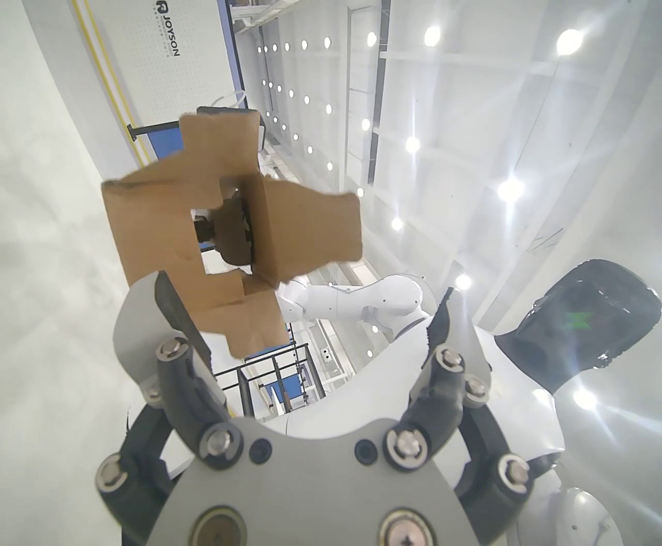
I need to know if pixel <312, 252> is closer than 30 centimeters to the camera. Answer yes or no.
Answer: yes
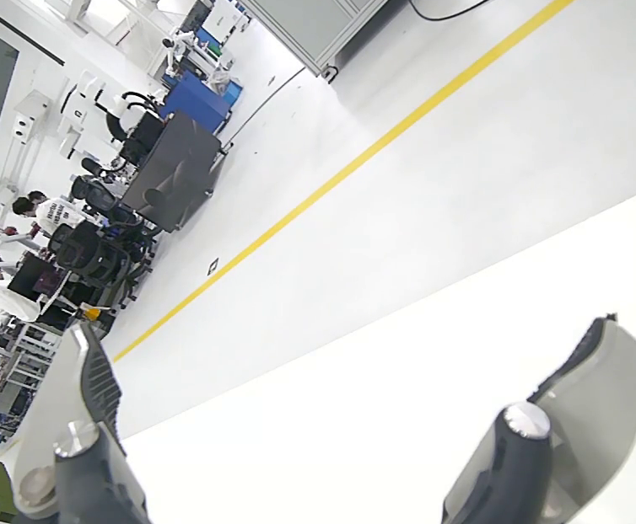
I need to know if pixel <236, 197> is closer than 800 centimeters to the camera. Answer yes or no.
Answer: yes
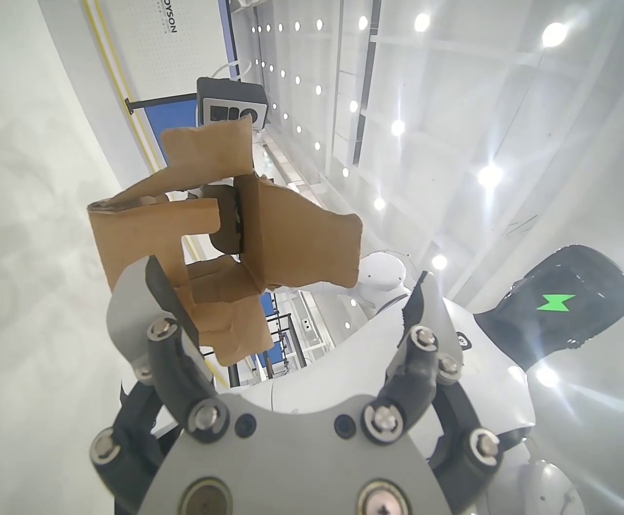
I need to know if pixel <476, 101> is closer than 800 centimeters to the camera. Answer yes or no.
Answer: yes
